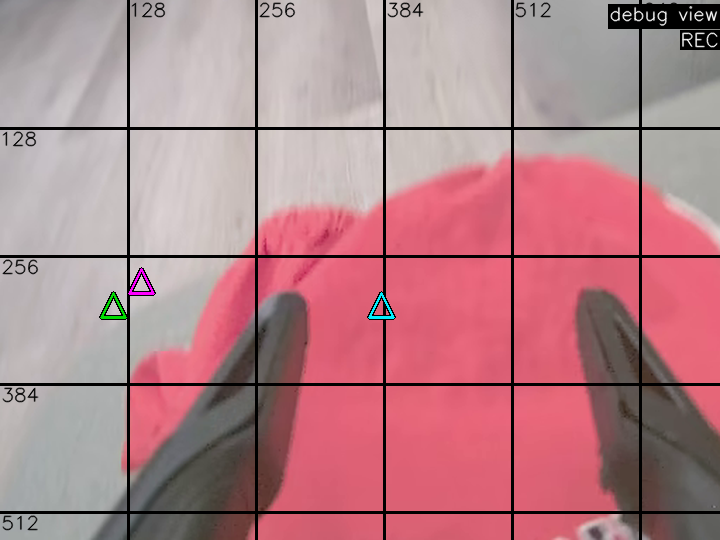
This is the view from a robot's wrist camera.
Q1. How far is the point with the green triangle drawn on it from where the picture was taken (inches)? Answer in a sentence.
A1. The distance from the camera to the point with the green triangle drawn on it is 41.9 inches.

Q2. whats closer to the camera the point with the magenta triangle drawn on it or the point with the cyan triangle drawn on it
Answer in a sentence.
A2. Of the point with the magenta triangle drawn on it and the point with the cyan triangle drawn on it, the one in front from the camera's view is the point with the cyan triangle drawn on it.

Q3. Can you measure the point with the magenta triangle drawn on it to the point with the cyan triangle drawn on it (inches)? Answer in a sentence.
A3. In the real scene, the point with the magenta triangle drawn on it and the point with the cyan triangle drawn on it are separated by 37.2 inches, point to point.

